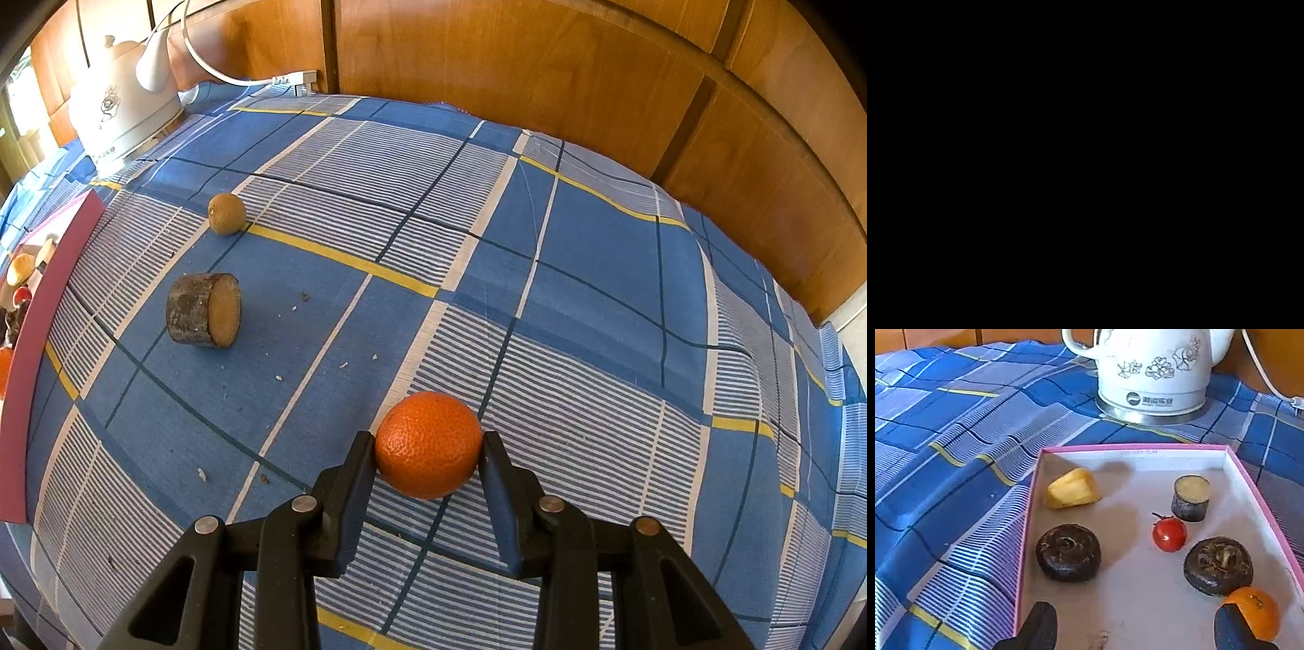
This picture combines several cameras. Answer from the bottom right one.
Tell me how wide the cherry tomato at 1169,534 is. Measure in inches.
Answer: 1.0 inches
Please tell me whether the white electric kettle at 1154,355 or the cherry tomato at 1169,534 is farther from the camera.
Answer: the white electric kettle
Which is nearer to the camera, would you say: the pink-rimmed tray at 1137,623 or the cut chunk at 1191,498?
Answer: the pink-rimmed tray
